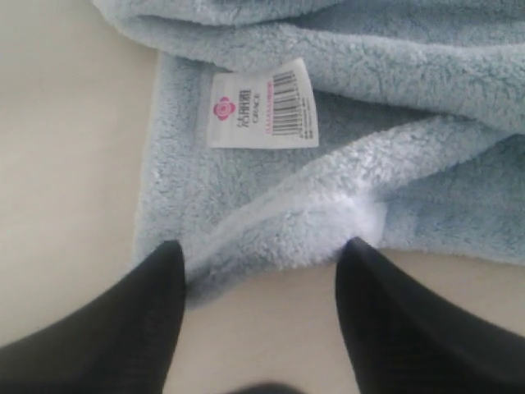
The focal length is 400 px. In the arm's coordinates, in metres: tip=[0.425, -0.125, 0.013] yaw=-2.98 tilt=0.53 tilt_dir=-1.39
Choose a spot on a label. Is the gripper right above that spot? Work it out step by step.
Label: at (265, 110)
Where the gripper would land: (266, 278)
Error right in the image ≈ -0.001 m
Error up in the image ≈ 0.064 m
Image right, in the arm's axes = (cos(yaw), sin(yaw)) = (cos(-2.98), sin(-2.98)) = (-0.987, -0.161)
Image up, in the arm's axes = (-sin(yaw), cos(yaw)) = (0.161, -0.987)
Move = error right × image right + error up × image up = -0.001 × (-0.987, -0.161) + 0.064 × (0.161, -0.987) = (0.011, -0.063) m
Goal = tip + move = (0.425, -0.125) + (0.011, -0.063) = (0.436, -0.188) m
Distance to move = √(0.011² + (-0.063)²) = 0.064 m
Lined up (within 0.02 m)? 0.064 ≥ 0.02, so no
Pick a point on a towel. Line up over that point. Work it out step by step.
Towel: at (447, 123)
Where the gripper would land: (266, 278)
Error right in the image ≈ 0.059 m
Error up in the image ≈ 0.051 m
Image right, in the arm's axes = (cos(yaw), sin(yaw)) = (cos(-2.98), sin(-2.98)) = (-0.987, -0.161)
Image up, in the arm's axes = (-sin(yaw), cos(yaw)) = (0.161, -0.987)
Move = error right × image right + error up × image up = 0.059 × (-0.987, -0.161) + 0.051 × (0.161, -0.987) = (-0.050, -0.060) m
Goal = tip + move = (0.425, -0.125) + (-0.050, -0.060) = (0.375, -0.185) m
Distance to move = √((-0.050)² + (-0.060)²) = 0.078 m
Lined up to begin with (within 0.02 m)? 0.078 ≥ 0.02, so no
